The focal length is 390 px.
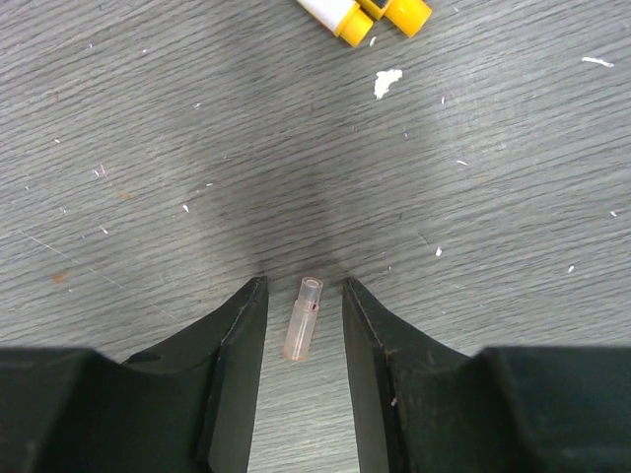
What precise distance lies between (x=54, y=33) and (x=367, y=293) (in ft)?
0.435

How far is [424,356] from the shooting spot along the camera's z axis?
0.075 m

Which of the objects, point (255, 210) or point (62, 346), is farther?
point (62, 346)

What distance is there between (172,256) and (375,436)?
104 millimetres

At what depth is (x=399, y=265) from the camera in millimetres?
146

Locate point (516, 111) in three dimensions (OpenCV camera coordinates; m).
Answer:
(0.067, -0.042, 0.125)

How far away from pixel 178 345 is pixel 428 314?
0.102 m

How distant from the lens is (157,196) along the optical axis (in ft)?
0.467

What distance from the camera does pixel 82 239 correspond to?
0.493ft

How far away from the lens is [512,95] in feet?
0.405

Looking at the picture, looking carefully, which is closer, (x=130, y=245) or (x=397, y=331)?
(x=397, y=331)

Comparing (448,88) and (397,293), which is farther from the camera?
(397,293)

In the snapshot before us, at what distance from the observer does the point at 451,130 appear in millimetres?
128

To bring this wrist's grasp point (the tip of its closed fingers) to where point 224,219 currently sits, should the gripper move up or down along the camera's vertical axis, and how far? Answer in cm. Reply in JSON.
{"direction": "up", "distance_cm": 2.6}

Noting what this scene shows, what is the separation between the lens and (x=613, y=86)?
4.75 inches

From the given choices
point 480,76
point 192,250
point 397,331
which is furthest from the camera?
point 192,250

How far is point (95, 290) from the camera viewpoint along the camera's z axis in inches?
6.21

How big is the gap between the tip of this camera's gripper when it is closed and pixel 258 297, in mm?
28

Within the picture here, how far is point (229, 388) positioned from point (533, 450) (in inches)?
2.57

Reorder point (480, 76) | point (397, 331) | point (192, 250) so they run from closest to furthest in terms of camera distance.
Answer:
point (397, 331), point (480, 76), point (192, 250)

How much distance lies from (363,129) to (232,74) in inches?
1.84

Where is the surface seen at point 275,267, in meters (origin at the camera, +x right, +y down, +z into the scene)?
(-0.013, 0.010, 0.149)

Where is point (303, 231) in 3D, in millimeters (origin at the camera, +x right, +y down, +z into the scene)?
(-3, -4, 144)

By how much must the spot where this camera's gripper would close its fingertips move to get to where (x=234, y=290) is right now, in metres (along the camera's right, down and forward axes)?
(-0.028, 0.002, 0.004)

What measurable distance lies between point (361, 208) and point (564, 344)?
0.100 metres

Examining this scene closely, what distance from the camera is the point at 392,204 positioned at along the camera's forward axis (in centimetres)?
13.8

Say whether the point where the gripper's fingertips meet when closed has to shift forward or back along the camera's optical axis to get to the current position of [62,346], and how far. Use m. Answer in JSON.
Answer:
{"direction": "forward", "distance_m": 0.019}
